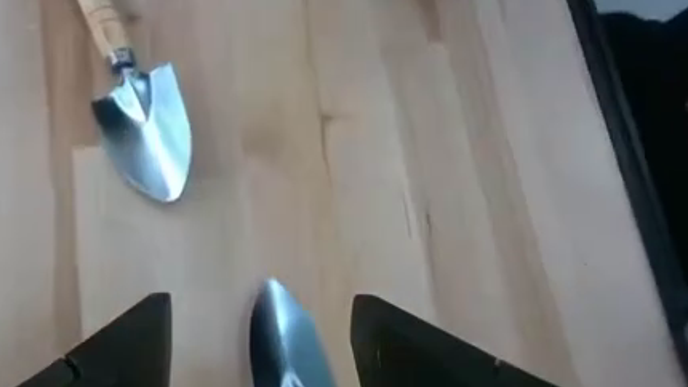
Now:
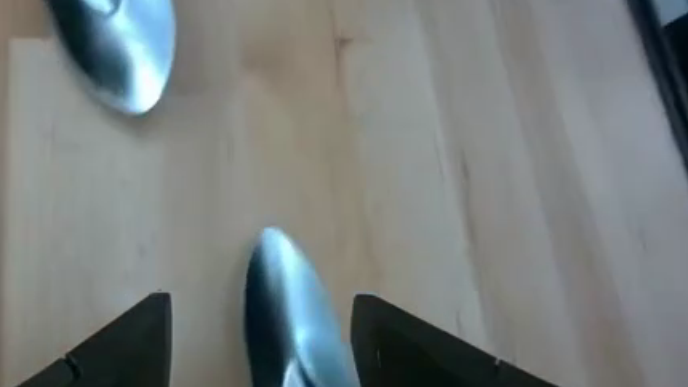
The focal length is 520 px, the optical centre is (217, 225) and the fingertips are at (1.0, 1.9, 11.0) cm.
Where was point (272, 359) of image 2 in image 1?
[271, 374]
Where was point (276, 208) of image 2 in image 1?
[273, 261]
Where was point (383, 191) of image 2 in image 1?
[358, 241]
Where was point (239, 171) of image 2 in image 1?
[245, 235]
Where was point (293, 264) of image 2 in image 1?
[287, 304]
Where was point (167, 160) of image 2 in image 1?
[191, 232]
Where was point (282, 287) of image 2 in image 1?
[278, 321]
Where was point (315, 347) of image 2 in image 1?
[304, 365]
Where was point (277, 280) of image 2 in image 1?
[275, 316]
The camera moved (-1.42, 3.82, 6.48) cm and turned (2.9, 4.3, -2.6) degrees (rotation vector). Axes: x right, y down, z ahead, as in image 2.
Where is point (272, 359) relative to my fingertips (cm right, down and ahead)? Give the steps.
In image 1: (271, 374)
Lens distortion: small
Corrected for the turn = (271, 374) rotated by (-2.9, -4.3, 2.6) degrees = (225, 404)
Disparity in x = 225 - 272 = -47 px
Pixels from centre = 225 - 217 = 8 px
Depth = (focal length · move right - pixels from centre · move ahead) / disparity = (520 · (-1.42) - 8 · 6.48) / (-47) = (-738.4 - 51.84) / (-47) = -790.24 / (-47) = 16.8 cm
Right of the camera = (x - centre x) · depth / focal length = (272 - 217) · 16.8 / 520 = 1.8 cm
Down from the camera = (y - centre y) · depth / focal length = (359 - 225) · 16.8 / 520 = 4.3 cm
From the fingertips = (right, down, depth) - fingertips = (1.8, 4.3, 16.8) - (1.0, 1.9, 11.0) = (0.8, 2.4, 5.8) cm
Would closing now pinch that exact spot? no
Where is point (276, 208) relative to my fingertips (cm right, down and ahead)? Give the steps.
In image 1: (273, 261)
Lens distortion: small
Corrected for the turn = (273, 261) rotated by (-2.9, -4.3, 2.6) degrees = (232, 289)
Disparity in y = 289 - 208 = 81 px
Pixels from centre = 289 - 225 = 64 px
Depth = (focal length · move down - pixels from centre · move ahead) / disparity = (520 · 3.82 - 64 · 6.48) / 81 = (1986.4 - 414.72) / 81 = 1571.68 / 81 = 19.4 cm
Right of the camera = (x - centre x) · depth / focal length = (276 - 217) · 19.4 / 520 = 2.2 cm
Down from the camera = (y - centre y) · depth / focal length = (208 - 225) · 19.4 / 520 = -0.6 cm
From the fingertips = (right, down, depth) - fingertips = (2.2, -0.6, 19.4) - (1.0, 1.9, 11.0) = (1.2, -2.5, 8.4) cm
Would closing now pinch that exact spot? no
